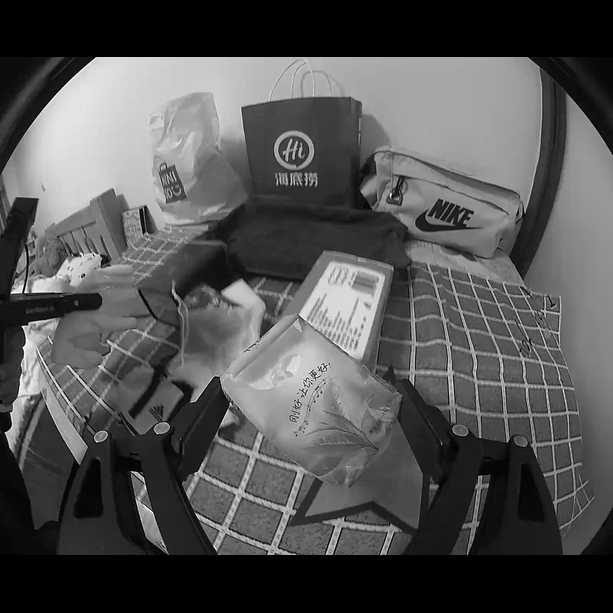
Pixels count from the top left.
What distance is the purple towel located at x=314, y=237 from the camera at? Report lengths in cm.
The camera is 41.7 centimetres from the purple towel located at x=314, y=237.
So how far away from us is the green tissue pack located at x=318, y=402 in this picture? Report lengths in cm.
Roughly 9.6 centimetres.
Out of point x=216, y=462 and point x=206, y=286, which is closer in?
That's point x=216, y=462.
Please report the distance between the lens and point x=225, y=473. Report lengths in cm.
It's about 16.4 centimetres away.
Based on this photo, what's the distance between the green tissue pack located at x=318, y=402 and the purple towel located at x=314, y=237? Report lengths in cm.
Roughly 36.9 centimetres in a straight line.
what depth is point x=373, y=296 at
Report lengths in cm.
Its depth is about 22.6 centimetres.
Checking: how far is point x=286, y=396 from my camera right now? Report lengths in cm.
It's about 9.8 centimetres away.
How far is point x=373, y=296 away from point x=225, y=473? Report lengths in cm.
Around 21.7 centimetres, point to point.
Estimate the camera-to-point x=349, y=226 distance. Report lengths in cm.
It's about 43.9 centimetres away.
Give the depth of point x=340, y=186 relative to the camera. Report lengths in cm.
It's about 42.1 centimetres away.
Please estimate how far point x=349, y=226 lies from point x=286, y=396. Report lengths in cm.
41.2 centimetres or so.
